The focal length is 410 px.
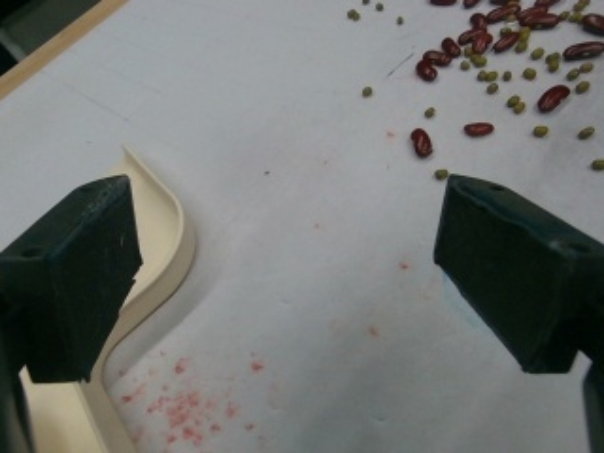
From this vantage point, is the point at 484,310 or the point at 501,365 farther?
the point at 501,365

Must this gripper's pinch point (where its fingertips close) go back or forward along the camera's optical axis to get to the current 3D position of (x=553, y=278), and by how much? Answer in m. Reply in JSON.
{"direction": "back", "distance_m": 0.032}

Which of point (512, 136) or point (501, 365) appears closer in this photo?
point (501, 365)

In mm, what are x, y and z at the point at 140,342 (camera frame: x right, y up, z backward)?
(-70, -50, -171)

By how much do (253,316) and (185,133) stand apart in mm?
131

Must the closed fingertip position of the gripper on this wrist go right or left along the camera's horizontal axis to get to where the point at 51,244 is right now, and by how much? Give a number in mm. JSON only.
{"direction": "left", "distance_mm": 40}

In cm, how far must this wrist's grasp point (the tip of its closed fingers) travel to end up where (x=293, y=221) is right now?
8.1

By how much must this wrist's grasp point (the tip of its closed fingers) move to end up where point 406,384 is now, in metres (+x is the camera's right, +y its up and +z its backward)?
(0.040, -0.058, -0.034)

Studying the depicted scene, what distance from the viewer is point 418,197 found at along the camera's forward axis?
7.15 inches

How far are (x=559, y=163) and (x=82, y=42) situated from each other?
37.6 cm

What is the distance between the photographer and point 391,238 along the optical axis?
0.173 metres

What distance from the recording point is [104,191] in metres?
0.092

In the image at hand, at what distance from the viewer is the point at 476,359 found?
0.142m

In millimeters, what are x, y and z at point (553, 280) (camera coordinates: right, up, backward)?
(44, -9, -75)

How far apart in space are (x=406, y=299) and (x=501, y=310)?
0.070 m

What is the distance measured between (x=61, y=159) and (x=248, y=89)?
0.133 metres

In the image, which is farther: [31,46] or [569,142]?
[31,46]

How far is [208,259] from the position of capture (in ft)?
0.616

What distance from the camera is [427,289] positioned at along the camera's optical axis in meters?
0.158

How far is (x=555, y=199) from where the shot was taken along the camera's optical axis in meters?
0.167

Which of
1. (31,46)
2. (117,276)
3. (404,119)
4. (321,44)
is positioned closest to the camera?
(117,276)

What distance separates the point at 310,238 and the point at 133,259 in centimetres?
9.4

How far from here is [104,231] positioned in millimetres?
85

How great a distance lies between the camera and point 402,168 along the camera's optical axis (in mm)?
192

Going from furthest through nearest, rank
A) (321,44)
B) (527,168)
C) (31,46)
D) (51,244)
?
(31,46), (321,44), (527,168), (51,244)

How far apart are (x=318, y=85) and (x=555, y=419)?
19.0 cm

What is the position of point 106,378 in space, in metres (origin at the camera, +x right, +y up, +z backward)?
(-0.082, -0.064, -0.165)
